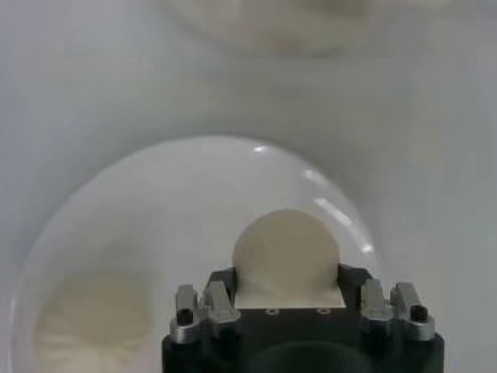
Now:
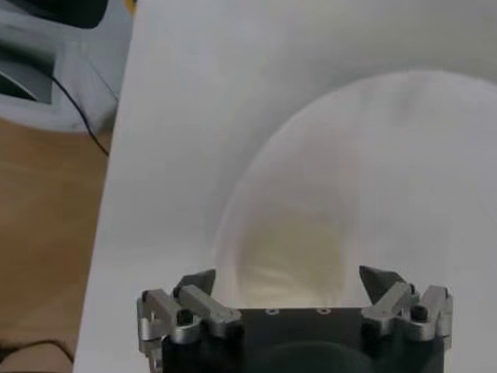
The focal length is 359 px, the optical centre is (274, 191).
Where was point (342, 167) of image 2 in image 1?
[136, 225]
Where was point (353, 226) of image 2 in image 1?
[154, 275]
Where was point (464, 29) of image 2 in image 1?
[236, 97]
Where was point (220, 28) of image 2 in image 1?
[5, 112]
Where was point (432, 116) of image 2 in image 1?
[212, 173]
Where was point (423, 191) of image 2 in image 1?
[214, 236]
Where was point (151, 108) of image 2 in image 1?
out of view
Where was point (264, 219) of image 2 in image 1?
[65, 281]
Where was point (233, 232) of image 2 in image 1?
[33, 298]
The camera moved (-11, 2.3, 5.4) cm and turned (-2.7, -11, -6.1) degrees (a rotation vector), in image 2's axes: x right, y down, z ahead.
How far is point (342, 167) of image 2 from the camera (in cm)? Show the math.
In image 1: (136, 225)
Lens distortion: small
With the camera's turn undone = (136, 225) rotated by (2.7, 11, 6.1) degrees = (209, 196)
Parallax in x = 209 - 342 = -133 px
Pixels from centre = 209 - 274 = -65 px
Depth = (focal length * move right - pixels from centre * move ahead) / parallax = (359 * (-11) - (-65) * 5.4) / (-133) = (-3949 - (-351)) / (-133) = -3598 / (-133) = 27.1 cm
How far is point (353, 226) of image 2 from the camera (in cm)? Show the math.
In image 1: (154, 275)
Lens distortion: small
With the camera's turn undone = (154, 275) rotated by (2.7, 11, 6.1) degrees = (221, 245)
Parallax in x = 221 - 353 = -132 px
Pixels from centre = 221 - 274 = -53 px
Depth = (focal length * move right - pixels from centre * move ahead) / parallax = (359 * (-11) - (-53) * 5.4) / (-132) = (-3949 - (-286.2)) / (-132) = -3662.8 / (-132) = 27.7 cm
